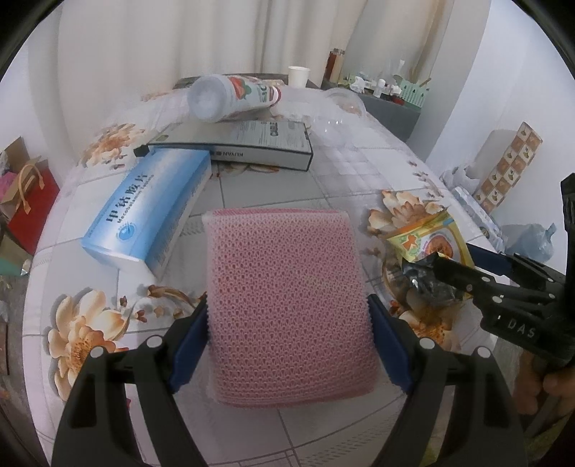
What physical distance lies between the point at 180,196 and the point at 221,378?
0.469 feet

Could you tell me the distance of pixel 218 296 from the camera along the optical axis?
0.094 metres

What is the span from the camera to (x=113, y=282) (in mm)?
139

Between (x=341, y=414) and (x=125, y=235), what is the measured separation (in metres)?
0.199

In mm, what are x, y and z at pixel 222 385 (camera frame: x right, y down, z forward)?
(-29, 65, 80)

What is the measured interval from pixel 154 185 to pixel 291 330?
16.4 centimetres

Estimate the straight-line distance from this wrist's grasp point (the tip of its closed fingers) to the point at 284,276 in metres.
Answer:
0.035

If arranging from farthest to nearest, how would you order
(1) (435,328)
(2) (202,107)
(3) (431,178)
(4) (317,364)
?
1. (3) (431,178)
2. (2) (202,107)
3. (1) (435,328)
4. (4) (317,364)

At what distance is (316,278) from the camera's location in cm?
10.3

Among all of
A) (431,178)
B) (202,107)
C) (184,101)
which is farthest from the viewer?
(184,101)

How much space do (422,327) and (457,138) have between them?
1452 millimetres

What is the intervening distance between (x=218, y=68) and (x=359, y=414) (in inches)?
43.89

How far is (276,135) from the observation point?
0.795 ft

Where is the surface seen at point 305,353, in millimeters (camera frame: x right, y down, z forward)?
(8, 50, 89)

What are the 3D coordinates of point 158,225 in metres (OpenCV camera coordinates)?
(-0.095, -0.011, 0.142)

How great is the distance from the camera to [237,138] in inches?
8.91

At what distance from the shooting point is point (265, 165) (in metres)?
0.249

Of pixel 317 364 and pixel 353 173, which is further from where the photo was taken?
pixel 353 173

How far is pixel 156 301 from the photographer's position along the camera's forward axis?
0.139 meters

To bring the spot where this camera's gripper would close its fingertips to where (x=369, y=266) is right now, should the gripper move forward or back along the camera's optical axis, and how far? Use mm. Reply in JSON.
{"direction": "forward", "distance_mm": 54}

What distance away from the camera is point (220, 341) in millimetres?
87

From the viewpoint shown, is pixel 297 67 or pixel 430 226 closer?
pixel 430 226

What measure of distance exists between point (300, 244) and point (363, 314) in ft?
0.154

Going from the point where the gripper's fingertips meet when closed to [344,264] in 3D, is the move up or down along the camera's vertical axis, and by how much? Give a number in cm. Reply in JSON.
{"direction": "up", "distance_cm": 2.2}

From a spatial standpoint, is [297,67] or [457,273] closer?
[457,273]

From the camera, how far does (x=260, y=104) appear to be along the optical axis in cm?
29.4

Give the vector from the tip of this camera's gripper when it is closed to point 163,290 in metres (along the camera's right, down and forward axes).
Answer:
(-0.094, 0.003, 0.015)
